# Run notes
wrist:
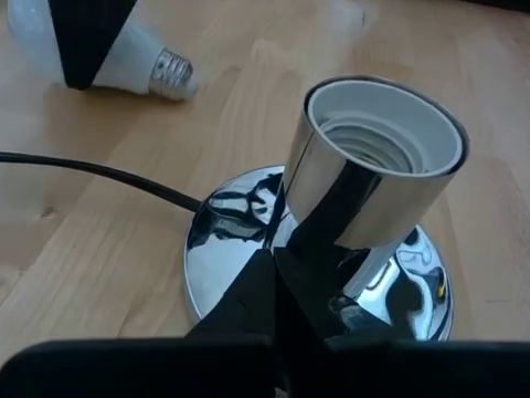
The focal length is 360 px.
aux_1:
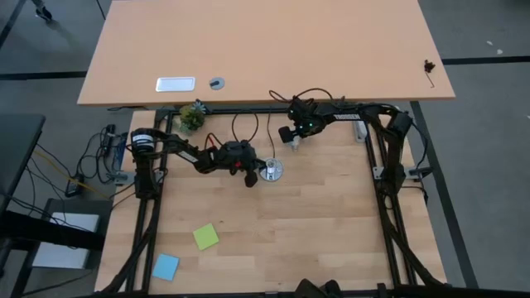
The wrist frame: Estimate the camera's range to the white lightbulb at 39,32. The picture puts the white lightbulb at 39,32 at a depth of 165 millimeters.
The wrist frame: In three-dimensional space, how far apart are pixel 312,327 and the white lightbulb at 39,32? Between pixel 312,327 and the white lightbulb at 39,32, the distance is 186 millimeters.
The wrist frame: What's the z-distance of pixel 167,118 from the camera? The distance between the lens and pixel 167,118 is 201 millimeters.
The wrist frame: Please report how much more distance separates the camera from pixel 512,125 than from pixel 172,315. Measured from the camera, pixel 512,125 sits behind pixel 172,315 by 124 millimeters.
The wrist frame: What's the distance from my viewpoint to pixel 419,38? Pixel 419,38 is at a depth of 330 millimeters.
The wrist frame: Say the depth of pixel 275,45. Relative to the camera, pixel 275,45 sits at a depth of 282 millimeters.
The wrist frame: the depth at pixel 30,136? By my estimate, pixel 30,136 is 176 millimeters from the camera.
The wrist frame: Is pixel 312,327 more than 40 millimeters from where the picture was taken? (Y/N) Y
